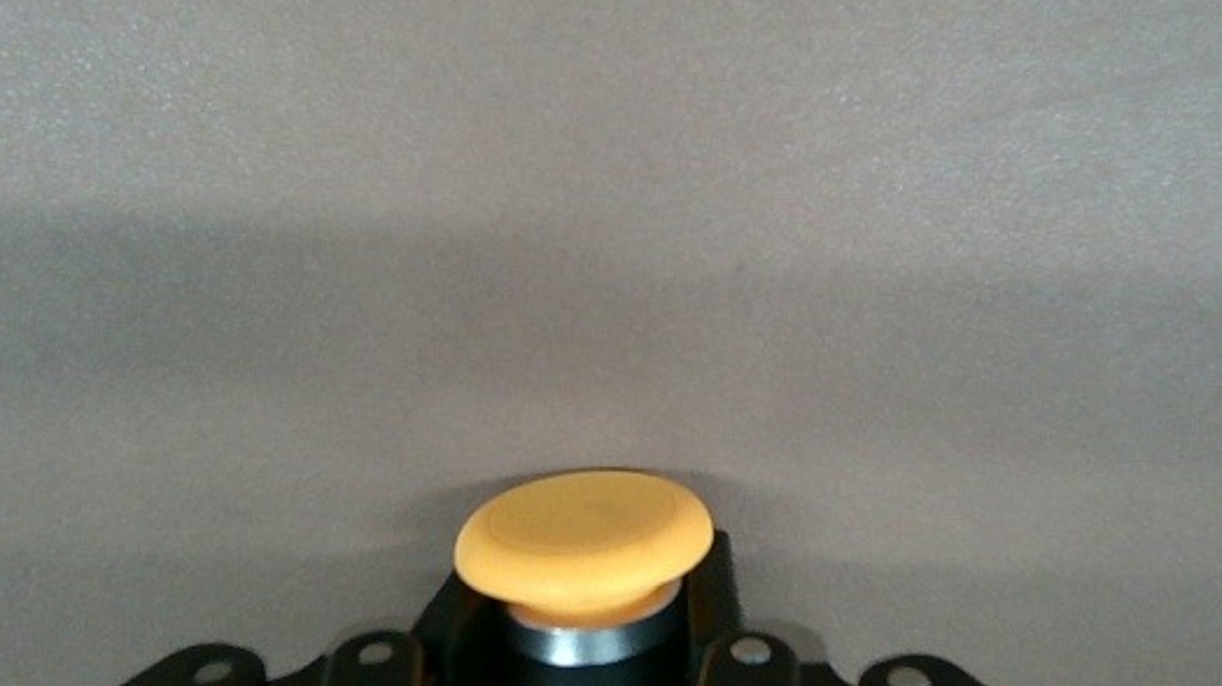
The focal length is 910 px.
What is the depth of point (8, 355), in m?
0.15
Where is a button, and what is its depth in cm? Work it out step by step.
Pixel: (586, 549)
Opposite edges: (455, 548), (707, 548)
Size in the image = 707 - 455 = 252 px
Real size ≈ 3.7 cm
Depth = focal length × real size / size in the image = 910 × 3.7 / 252 = 13.4 cm
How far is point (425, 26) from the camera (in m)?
0.15
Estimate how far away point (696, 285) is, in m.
0.15
